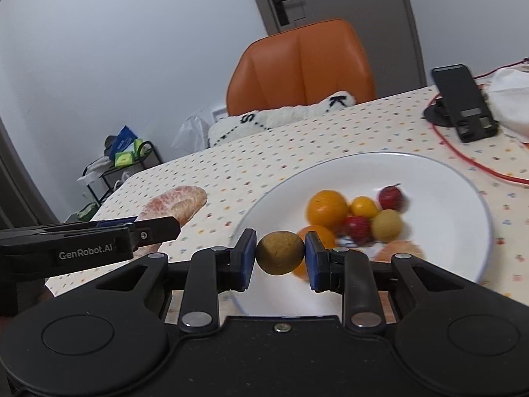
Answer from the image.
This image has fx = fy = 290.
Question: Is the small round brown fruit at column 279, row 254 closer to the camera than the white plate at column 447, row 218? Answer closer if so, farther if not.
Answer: closer

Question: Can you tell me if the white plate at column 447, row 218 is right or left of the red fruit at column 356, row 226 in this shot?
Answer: right

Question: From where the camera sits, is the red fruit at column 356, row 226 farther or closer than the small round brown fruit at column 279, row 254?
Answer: farther

